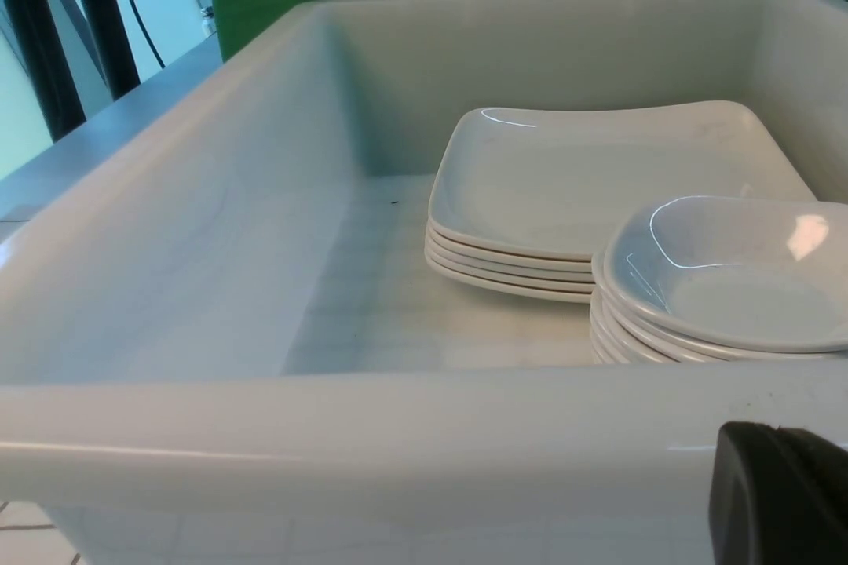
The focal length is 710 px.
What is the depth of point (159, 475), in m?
0.14
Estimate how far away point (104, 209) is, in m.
0.25
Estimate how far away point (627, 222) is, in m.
0.33
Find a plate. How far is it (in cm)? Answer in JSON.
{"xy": [550, 173], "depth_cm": 50.3}
